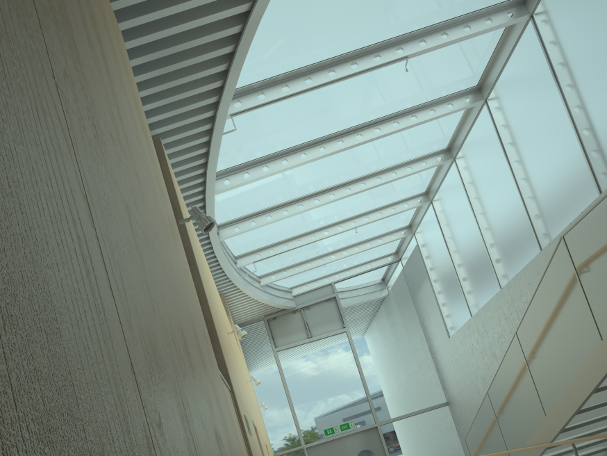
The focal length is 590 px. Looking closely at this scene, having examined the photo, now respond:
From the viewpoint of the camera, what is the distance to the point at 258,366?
1492cm

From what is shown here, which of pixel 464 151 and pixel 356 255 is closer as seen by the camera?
pixel 464 151

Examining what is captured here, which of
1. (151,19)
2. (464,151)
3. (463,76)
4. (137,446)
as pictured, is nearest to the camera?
(137,446)

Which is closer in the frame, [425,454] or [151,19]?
[151,19]

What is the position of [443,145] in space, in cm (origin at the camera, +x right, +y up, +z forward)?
(251, 139, 1139)

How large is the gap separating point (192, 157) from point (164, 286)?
6060 millimetres

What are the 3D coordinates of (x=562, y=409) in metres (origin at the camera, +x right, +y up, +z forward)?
(2.70, -1.83, 5.84)

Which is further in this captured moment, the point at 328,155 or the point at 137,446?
the point at 328,155

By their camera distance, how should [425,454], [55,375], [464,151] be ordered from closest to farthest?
[55,375]
[464,151]
[425,454]

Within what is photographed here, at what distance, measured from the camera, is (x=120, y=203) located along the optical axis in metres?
1.51

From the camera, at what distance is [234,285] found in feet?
40.7

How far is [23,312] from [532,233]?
934 centimetres

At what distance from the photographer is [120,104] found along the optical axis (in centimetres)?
239

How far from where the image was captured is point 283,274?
14.1 metres

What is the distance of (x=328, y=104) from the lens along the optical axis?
8.80m

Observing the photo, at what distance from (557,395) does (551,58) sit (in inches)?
168

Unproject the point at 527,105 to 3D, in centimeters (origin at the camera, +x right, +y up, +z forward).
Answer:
(304, 158, 878)

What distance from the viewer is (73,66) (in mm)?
1492

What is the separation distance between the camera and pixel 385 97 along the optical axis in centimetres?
921

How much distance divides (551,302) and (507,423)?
92.7 inches

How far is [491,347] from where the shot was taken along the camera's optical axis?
1126cm

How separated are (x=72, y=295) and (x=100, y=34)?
76.3 inches

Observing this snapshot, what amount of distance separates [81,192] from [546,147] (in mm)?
8269
